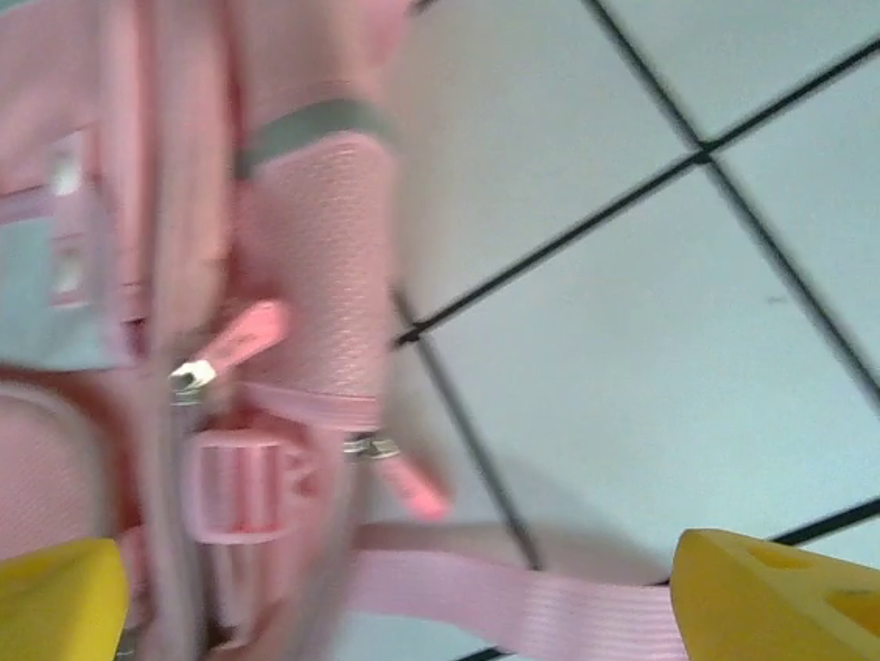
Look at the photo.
(1) Which direction, left or right, would the buckle travel in this view if relocated farther from the gripper on the same side?
[1] right
[2] left
Solution: 2
(2) Which direction of camera yaw, right or left, would bring the buckle closer to the middle of the image?
[1] left
[2] right
Solution: 1
